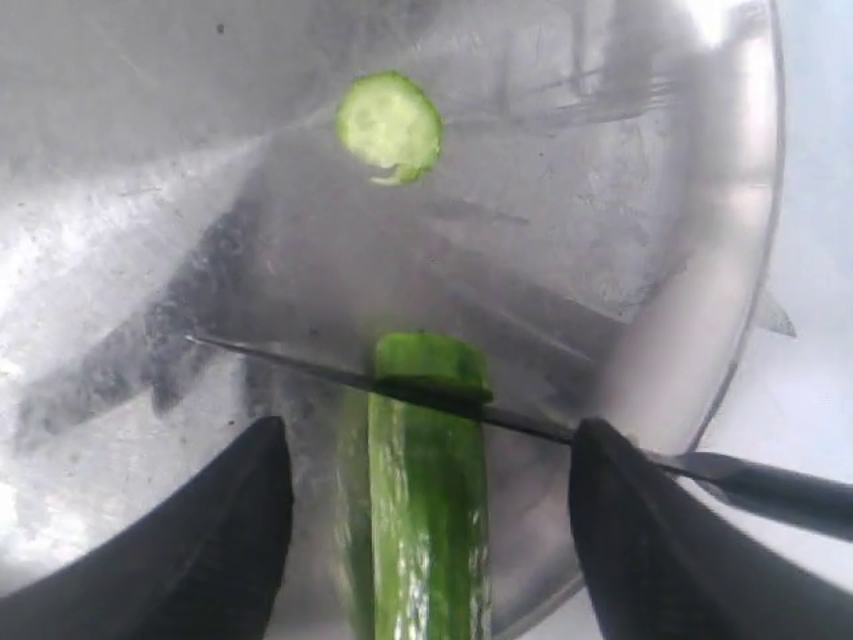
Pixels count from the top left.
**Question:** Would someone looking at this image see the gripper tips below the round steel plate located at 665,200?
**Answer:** yes

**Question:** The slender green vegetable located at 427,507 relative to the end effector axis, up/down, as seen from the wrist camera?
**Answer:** down: 0.7 cm

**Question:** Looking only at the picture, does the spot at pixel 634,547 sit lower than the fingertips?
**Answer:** yes

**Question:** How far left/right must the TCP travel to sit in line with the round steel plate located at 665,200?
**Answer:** right: 6.4 cm

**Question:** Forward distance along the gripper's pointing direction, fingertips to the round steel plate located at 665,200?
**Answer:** about 7.6 cm

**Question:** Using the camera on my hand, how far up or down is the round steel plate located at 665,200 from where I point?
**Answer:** up: 3.2 cm

